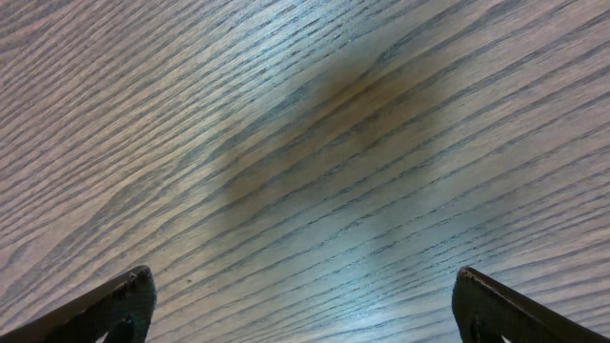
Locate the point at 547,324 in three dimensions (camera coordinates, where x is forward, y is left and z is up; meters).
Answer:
(0.061, -0.049, -0.031)

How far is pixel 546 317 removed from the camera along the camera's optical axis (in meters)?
0.063

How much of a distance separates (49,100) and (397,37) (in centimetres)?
16.8

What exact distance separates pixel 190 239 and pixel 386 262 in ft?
0.343

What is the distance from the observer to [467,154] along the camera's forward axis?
13.6 cm

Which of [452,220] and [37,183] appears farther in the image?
[37,183]

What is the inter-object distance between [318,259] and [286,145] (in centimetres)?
6.3

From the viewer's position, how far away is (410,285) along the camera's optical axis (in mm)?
160

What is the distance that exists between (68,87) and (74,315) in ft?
0.425

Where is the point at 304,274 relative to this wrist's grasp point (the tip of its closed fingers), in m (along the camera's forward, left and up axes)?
(0.071, -0.001, -0.021)

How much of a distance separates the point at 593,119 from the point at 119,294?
18.1cm

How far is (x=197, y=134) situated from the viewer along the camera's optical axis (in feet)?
0.487

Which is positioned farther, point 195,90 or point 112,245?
point 112,245

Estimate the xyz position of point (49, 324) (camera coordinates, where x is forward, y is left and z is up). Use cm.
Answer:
(6.0, 5.0, -3.0)

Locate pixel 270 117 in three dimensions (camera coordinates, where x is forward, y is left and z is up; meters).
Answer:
(0.142, 0.015, 0.024)

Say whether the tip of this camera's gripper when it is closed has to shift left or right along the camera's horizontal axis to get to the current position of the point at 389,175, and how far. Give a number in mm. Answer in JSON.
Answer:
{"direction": "right", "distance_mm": 41}

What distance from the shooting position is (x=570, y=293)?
150 mm

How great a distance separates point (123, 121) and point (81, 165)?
0.037 metres

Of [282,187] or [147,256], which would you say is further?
[147,256]

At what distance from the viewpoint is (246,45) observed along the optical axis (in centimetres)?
13.4

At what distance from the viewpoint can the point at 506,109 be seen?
0.423 feet

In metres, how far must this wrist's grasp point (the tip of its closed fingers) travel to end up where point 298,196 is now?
0.061

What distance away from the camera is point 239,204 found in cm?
15.7

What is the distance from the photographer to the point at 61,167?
0.535 feet

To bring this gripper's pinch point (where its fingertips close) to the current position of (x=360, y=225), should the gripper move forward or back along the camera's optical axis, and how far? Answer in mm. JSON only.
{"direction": "forward", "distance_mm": 58}
